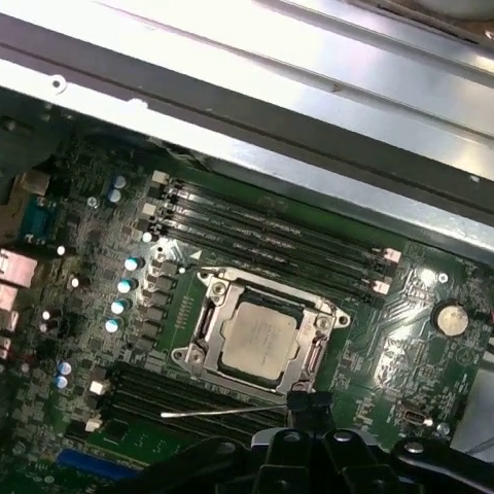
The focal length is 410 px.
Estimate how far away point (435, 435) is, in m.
0.268
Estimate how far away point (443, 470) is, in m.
0.098
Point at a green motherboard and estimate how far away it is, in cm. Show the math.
Location: (132, 228)
Endpoints: (20, 314), (480, 361)
Apparent span = sqrt((480 - 20)**2 + (361 - 314)**2) = 462 px
Actual span ~ 29.6 cm
Distance from the camera = focal length * actual span / apparent span = 410 * 29.6 / 462 = 26.3 cm
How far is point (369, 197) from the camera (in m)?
0.112
